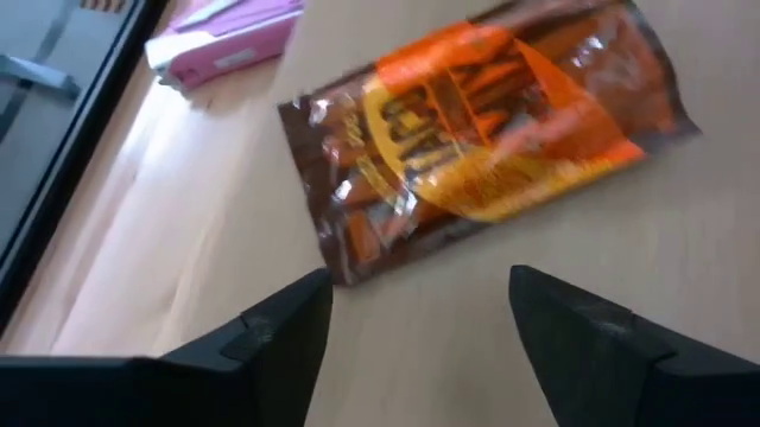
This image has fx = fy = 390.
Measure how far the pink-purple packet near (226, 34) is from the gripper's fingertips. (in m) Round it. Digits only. 0.31
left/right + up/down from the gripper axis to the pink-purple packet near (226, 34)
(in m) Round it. left 0.15, up 0.09
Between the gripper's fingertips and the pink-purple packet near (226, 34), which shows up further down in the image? the gripper's fingertips
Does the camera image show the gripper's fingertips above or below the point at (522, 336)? above
